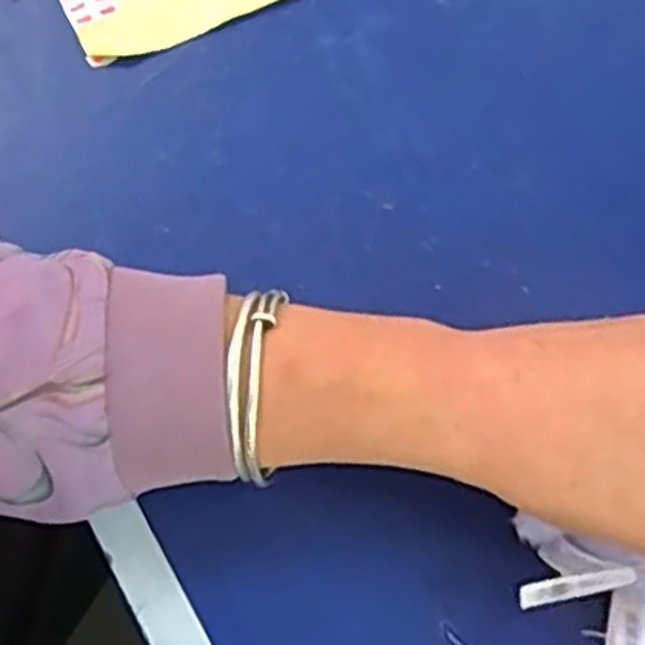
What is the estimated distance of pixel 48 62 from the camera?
389mm

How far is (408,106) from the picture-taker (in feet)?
1.314

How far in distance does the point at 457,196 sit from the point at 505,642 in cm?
17.3

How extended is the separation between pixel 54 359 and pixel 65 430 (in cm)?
2.3

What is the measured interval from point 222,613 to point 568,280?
191 millimetres

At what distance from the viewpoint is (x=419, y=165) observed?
39.1 cm

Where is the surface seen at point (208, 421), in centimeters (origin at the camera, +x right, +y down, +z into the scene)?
(-3.9, 3.2, 29.9)

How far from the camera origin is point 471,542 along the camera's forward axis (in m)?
0.337

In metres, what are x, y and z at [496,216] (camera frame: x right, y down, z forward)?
(0.072, -0.047, 0.388)

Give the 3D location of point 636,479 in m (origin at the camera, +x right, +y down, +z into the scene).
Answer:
(0.090, 0.044, 0.285)

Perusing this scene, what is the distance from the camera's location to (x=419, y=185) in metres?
0.388

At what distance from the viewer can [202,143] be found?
0.384 m

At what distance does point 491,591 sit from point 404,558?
0.102 feet

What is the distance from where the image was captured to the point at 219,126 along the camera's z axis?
1.269ft

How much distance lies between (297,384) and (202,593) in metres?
0.094

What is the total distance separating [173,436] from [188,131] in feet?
0.493

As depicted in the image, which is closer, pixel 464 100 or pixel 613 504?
pixel 613 504

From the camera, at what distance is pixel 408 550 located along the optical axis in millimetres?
338

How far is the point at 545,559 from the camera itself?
337 millimetres
